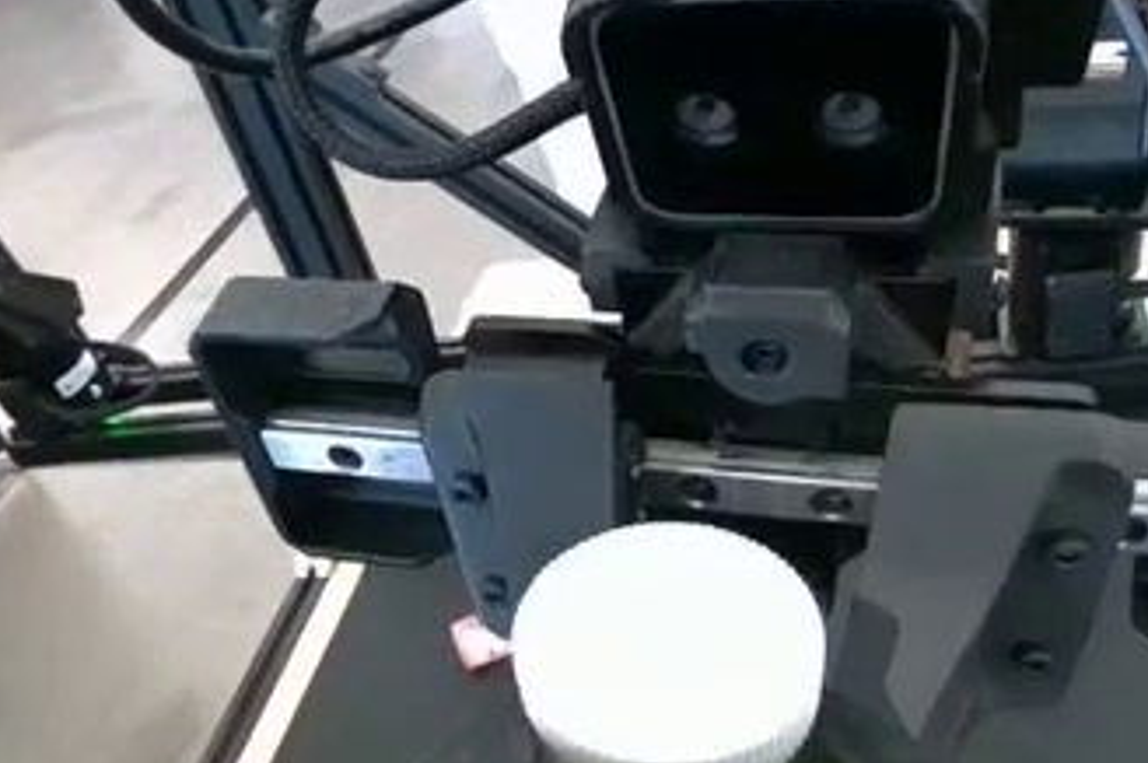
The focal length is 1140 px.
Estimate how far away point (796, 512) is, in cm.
17.8
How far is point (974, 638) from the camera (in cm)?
14.2
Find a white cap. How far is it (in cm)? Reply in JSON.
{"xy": [666, 638], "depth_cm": 9.8}
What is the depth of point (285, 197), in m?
0.56
